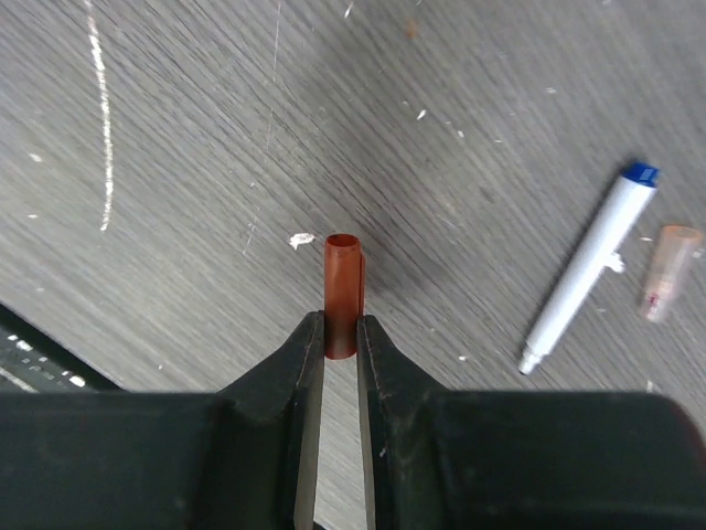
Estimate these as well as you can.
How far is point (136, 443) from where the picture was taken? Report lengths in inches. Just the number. 1.2
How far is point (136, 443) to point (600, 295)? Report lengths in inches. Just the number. 6.4
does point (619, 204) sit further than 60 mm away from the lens yes
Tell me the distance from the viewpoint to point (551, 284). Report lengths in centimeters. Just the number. 15.3
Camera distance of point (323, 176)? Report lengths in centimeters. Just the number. 14.0
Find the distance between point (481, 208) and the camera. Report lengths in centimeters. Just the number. 14.1
